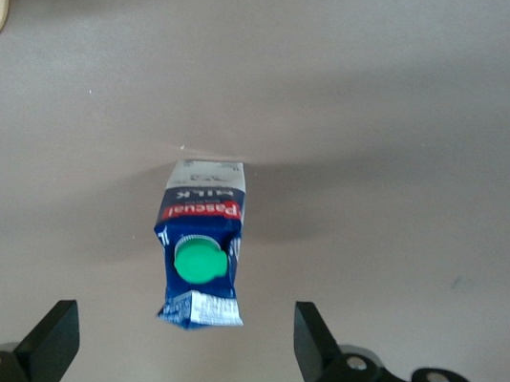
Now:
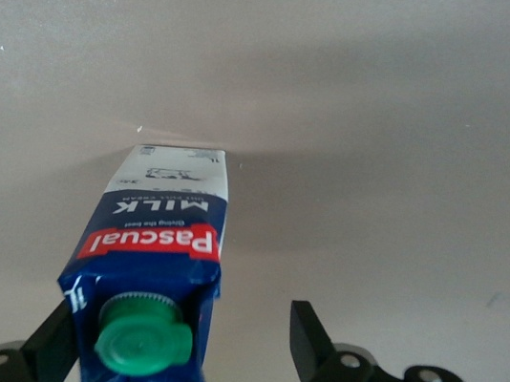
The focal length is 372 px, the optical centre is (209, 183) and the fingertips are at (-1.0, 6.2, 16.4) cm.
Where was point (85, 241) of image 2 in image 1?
[164, 210]
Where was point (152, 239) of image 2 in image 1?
[202, 209]
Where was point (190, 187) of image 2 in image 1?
[220, 184]
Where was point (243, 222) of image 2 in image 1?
[256, 217]
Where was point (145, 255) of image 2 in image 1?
[199, 216]
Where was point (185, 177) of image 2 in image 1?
[216, 179]
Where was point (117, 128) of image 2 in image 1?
[166, 148]
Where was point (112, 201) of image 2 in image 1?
[173, 193]
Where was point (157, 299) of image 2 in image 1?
[206, 238]
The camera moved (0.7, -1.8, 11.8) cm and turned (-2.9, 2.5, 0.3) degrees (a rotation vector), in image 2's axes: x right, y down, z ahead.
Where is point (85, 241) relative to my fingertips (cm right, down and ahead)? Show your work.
In image 1: (164, 210)
Lens distortion: small
With the camera's turn undone = (164, 210) rotated by (2.9, -2.5, -0.3) degrees = (148, 192)
Parallax in x = 148 - 85 = 63 px
Pixels from centre = 148 - 209 = -61 px
Depth = (focal length · move right - pixels from centre · move ahead) / parallax = (372 · 0.7 - (-61) · 11.8) / 63 = (260.4 - (-719.8)) / 63 = 980.2 / 63 = 15.6 cm
Right of the camera = (x - centre x) · depth / focal length = (85 - 209) · 15.6 / 372 = -5.2 cm
Down from the camera = (y - centre y) · depth / focal length = (241 - 183) · 15.6 / 372 = 2.4 cm
Offset = (right, down, depth) - fingertips = (-5.2, 2.4, 15.6) - (-1.0, 6.2, 16.4) = (-4.2, -3.8, -0.8) cm
Between the fingers? no
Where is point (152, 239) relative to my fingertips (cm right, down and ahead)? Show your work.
In image 1: (202, 209)
Lens distortion: small
With the camera's turn undone = (202, 209) rotated by (2.9, -2.5, -0.3) degrees = (186, 190)
Parallax in y = 190 - 239 = -49 px
Pixels from centre = 190 - 183 = 7 px
Depth = (focal length · move down - pixels from centre · move ahead) / parallax = (372 · (-1.8) - 7 · 11.8) / (-49) = (-669.6 - 82.6) / (-49) = -752.2 / (-49) = 15.4 cm
Right of the camera = (x - centre x) · depth / focal length = (152 - 209) · 15.4 / 372 = -2.4 cm
Down from the camera = (y - centre y) · depth / focal length = (239 - 183) · 15.4 / 372 = 2.3 cm
Offset = (right, down, depth) - fingertips = (-2.4, 2.3, 15.4) - (-1.0, 6.2, 16.4) = (-1.4, -3.9, -1.0) cm
Between the fingers? no
